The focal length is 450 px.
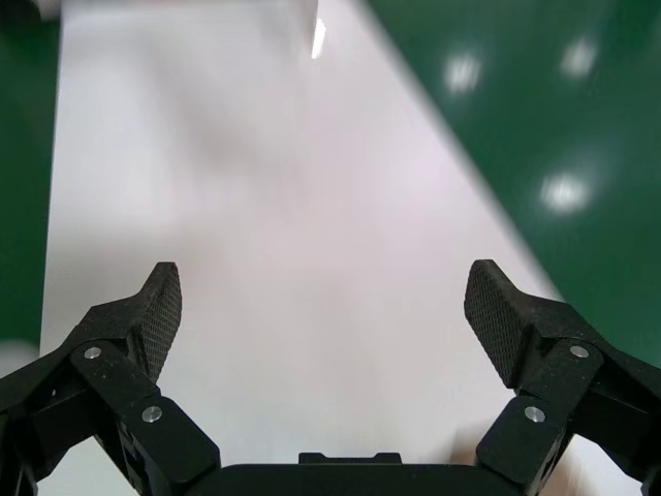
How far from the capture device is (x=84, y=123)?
1.934 ft

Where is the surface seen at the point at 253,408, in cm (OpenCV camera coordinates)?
(-7.3, 15.2, 41.9)

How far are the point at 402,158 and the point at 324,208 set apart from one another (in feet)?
0.40

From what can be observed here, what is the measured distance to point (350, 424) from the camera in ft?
1.36

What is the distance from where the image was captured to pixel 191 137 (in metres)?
0.58

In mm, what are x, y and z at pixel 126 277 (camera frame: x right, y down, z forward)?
(-227, 33, 483)

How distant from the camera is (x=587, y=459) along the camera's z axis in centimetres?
41.0

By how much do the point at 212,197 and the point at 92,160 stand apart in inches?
6.79

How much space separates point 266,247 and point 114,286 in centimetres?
17.3

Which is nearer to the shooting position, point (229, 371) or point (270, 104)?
point (229, 371)

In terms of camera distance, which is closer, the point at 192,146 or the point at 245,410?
the point at 245,410

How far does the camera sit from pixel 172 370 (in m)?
0.44

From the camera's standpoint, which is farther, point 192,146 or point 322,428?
point 192,146

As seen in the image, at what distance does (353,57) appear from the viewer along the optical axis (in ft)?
2.18

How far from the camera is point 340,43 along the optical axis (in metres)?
0.68

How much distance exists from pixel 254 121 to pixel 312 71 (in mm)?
123

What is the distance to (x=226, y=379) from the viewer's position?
1.421ft

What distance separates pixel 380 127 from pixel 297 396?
358 millimetres

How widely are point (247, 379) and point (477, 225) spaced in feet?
1.01

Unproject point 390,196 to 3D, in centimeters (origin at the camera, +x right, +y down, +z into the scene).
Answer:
(7.0, -6.1, 54.3)

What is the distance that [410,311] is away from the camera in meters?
0.47
